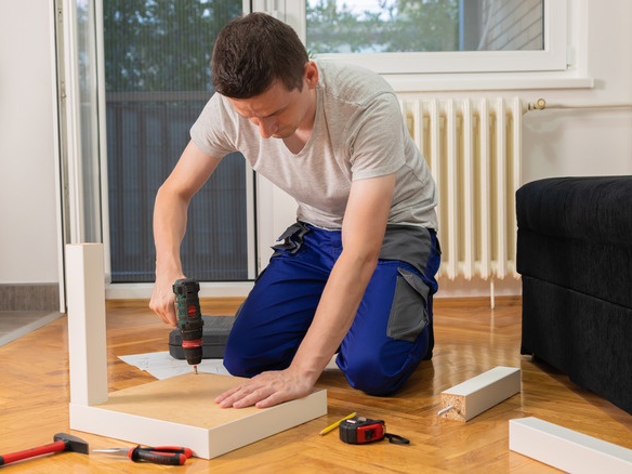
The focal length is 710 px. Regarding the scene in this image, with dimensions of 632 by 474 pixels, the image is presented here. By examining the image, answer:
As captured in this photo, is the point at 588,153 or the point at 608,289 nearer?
the point at 608,289

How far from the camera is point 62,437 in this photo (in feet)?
4.23

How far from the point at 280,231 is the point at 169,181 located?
1.46 m

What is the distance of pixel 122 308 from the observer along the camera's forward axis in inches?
128

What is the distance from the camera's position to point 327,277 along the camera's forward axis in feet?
6.32

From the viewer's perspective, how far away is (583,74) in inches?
123

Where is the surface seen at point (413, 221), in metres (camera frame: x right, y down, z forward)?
(0.26, -0.04, 1.91)

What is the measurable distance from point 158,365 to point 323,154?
0.83 meters

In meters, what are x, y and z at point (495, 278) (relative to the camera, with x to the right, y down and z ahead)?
(0.78, 0.18, 3.16)

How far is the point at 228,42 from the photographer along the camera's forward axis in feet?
4.35

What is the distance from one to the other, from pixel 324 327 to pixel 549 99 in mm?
2092

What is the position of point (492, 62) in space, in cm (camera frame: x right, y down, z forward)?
(78, -77, 318)

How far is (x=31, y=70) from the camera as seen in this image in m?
3.09

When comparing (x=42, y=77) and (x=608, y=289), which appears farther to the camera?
(x=42, y=77)

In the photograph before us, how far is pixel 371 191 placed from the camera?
148 centimetres

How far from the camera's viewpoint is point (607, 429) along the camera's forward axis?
1421 millimetres

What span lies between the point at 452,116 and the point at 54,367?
6.04 feet

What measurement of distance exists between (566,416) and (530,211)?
1.87 ft

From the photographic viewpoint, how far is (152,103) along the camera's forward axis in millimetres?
3302

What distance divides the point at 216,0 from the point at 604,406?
2482mm
